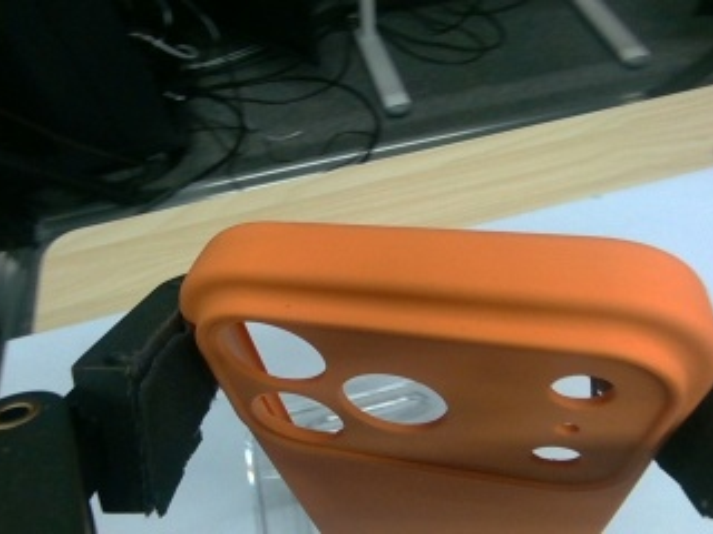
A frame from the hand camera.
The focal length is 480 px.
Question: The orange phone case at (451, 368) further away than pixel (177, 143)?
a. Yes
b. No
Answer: b

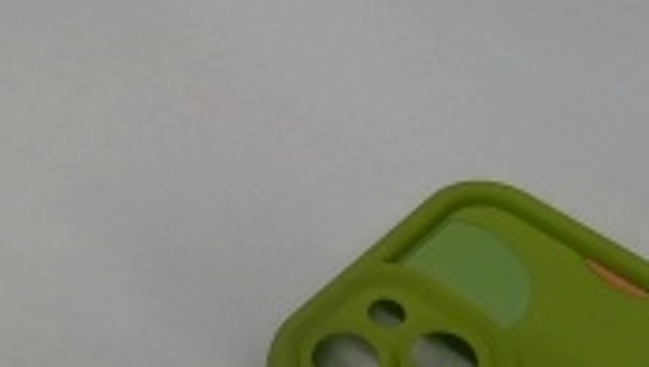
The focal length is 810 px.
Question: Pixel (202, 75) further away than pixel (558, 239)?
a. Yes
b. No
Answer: a

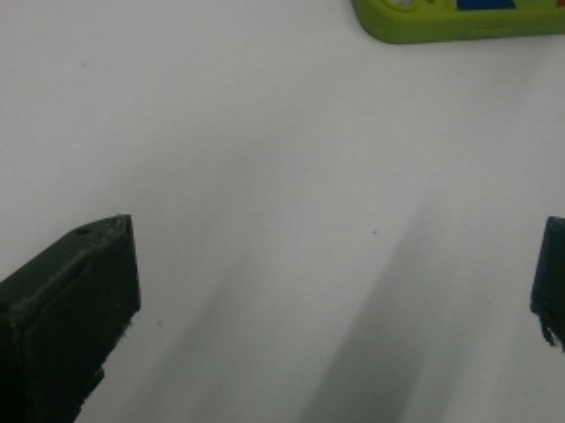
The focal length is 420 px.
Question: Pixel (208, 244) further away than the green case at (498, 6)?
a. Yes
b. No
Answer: b

